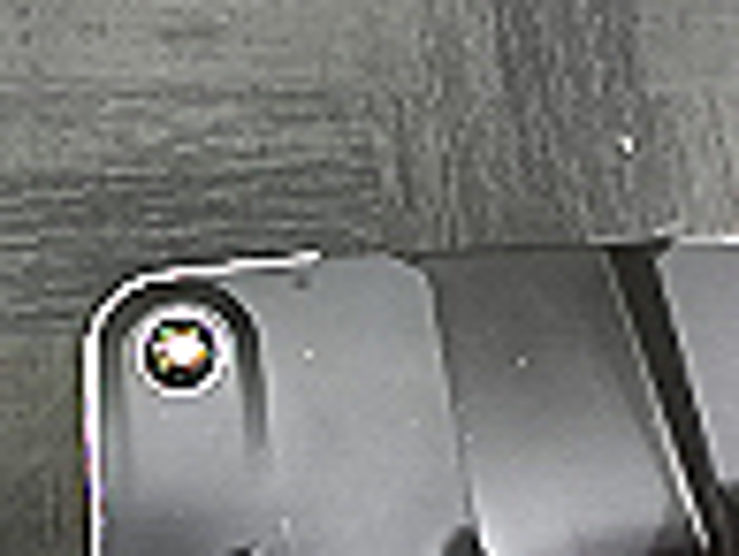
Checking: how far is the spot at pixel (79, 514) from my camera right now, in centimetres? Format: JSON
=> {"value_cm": 62.3}
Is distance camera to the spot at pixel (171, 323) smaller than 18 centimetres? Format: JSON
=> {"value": false}
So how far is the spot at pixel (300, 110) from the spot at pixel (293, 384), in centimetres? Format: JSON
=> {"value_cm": 42.1}
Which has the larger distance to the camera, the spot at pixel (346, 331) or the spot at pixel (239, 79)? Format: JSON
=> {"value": "spot at pixel (239, 79)"}
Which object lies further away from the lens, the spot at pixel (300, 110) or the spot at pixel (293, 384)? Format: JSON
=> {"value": "spot at pixel (300, 110)"}
